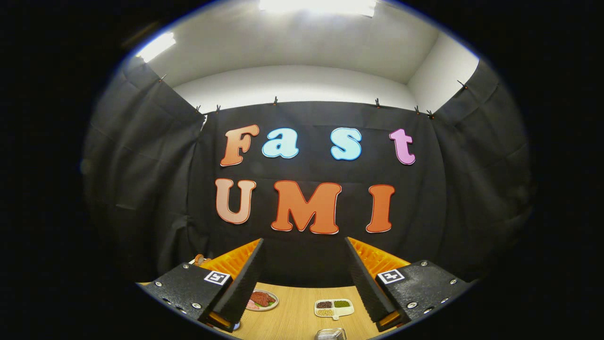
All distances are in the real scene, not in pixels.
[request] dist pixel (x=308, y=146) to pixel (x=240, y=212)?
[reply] The distance is about 570 mm.
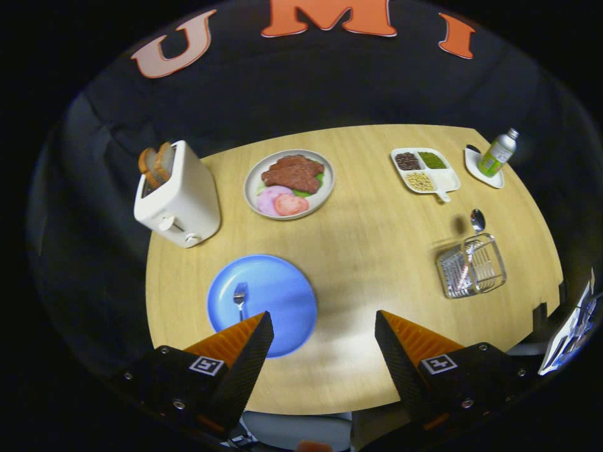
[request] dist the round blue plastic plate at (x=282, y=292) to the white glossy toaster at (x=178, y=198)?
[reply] The distance is about 247 mm.
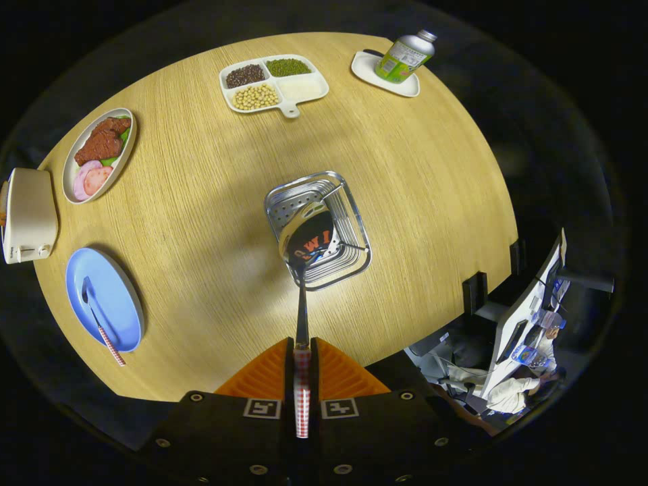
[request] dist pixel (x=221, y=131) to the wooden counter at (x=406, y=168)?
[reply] The distance is about 271 mm.
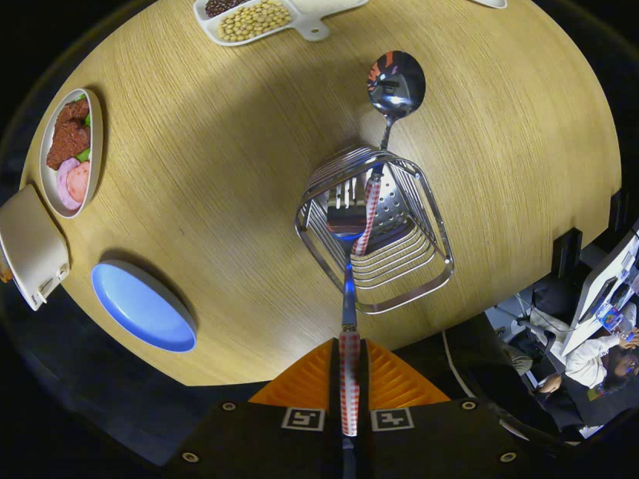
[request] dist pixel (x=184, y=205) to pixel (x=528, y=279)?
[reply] The distance is about 478 mm.
